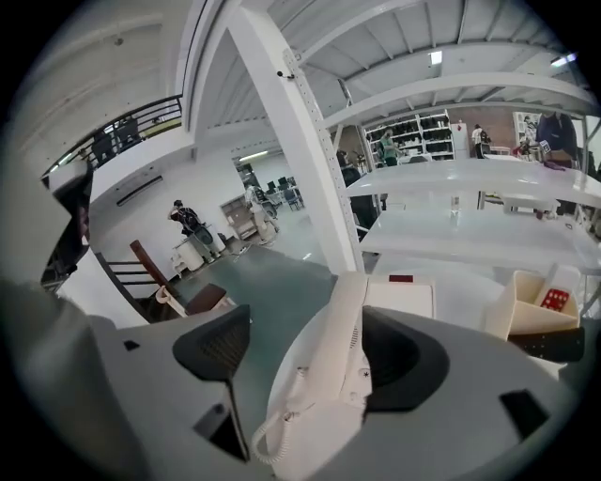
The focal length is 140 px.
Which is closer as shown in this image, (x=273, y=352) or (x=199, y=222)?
(x=273, y=352)

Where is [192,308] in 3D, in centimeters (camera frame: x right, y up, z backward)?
(-90.5, -57.7, -93.5)

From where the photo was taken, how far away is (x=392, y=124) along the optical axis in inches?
137.51

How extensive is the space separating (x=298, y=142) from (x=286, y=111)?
19.2 cm

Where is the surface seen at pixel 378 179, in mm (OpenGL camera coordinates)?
(474, 366, -789)

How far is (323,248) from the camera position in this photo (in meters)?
1.157

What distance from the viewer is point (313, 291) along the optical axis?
56.09 inches

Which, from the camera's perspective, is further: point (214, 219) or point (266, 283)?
point (214, 219)

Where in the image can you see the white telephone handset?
(329,377)

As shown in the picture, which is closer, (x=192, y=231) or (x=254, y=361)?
(x=254, y=361)

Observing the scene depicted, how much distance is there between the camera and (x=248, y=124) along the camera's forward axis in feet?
9.025

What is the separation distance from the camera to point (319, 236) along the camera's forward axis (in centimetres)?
109.6

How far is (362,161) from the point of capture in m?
4.839

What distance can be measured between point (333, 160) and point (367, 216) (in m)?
0.904

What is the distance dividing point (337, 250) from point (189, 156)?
4516 millimetres

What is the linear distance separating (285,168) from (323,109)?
9.664 ft

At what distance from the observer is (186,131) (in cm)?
184.7

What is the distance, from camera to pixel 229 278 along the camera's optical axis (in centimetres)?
219.6
